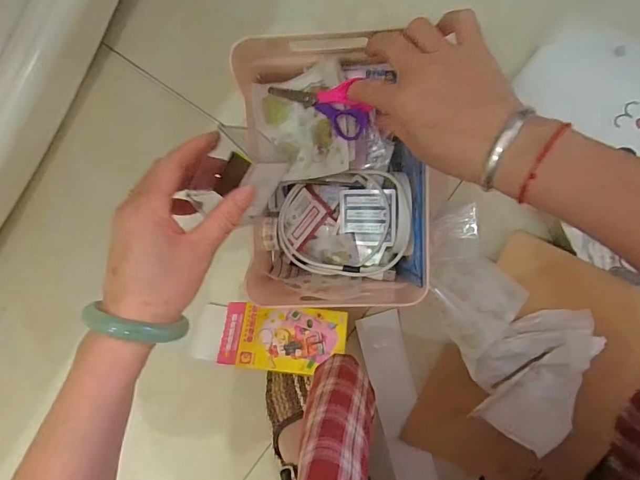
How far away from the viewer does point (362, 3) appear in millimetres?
420

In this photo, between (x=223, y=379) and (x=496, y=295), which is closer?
(x=496, y=295)

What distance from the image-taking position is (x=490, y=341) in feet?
1.347

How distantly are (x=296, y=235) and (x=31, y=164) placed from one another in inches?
12.36

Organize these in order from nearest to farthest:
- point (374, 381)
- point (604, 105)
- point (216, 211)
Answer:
point (216, 211)
point (604, 105)
point (374, 381)

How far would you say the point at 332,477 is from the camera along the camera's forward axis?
0.657 feet

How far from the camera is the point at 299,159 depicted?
389 millimetres

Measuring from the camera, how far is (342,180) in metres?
0.426

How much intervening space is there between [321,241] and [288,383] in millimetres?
167

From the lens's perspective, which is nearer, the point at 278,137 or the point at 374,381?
the point at 278,137

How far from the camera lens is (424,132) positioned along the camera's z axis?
0.266m

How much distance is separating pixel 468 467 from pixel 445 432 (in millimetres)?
48

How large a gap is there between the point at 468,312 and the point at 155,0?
482mm

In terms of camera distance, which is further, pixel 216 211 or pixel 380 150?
pixel 380 150

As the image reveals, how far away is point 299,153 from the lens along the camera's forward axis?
390mm

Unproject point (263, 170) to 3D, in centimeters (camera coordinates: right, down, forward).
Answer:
(-4.2, -5.1, 28.8)

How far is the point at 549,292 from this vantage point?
1.346 feet

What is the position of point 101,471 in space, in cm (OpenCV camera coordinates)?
(-14.0, 14.8, 24.9)

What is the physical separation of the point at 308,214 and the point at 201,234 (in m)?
0.160

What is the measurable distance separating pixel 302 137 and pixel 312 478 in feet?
0.965

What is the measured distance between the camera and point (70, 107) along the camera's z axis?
43.9 cm

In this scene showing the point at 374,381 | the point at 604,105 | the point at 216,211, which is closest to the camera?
the point at 216,211

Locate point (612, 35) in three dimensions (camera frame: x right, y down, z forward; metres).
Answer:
(0.291, -0.204, 0.387)
